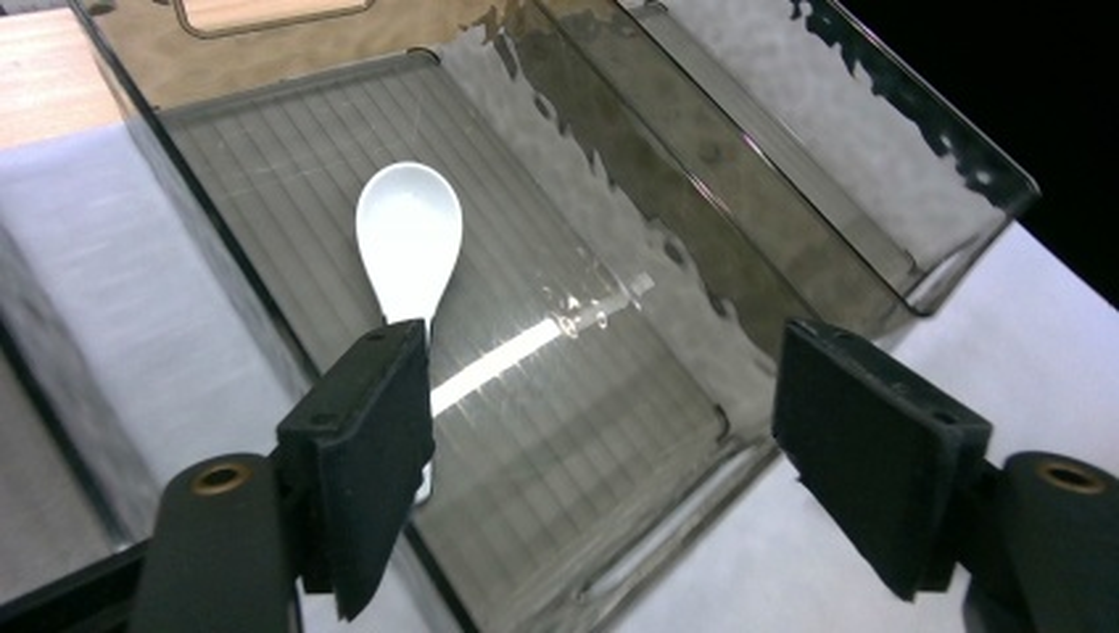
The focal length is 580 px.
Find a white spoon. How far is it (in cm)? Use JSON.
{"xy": [410, 212], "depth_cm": 23.6}
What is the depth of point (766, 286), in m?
0.210
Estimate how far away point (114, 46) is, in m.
0.213
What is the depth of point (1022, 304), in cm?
37.0
